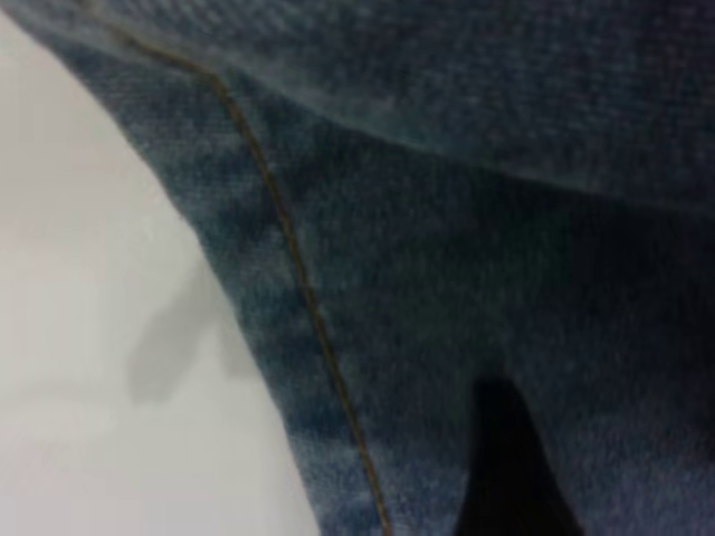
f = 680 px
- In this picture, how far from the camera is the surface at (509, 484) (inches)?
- around 3.6 inches
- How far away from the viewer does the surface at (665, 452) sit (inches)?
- around 5.1 inches
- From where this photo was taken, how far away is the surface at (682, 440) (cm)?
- around 12.7 centimeters
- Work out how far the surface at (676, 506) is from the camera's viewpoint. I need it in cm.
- around 12.9 centimeters
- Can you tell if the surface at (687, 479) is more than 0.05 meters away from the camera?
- yes
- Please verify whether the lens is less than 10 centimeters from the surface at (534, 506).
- yes
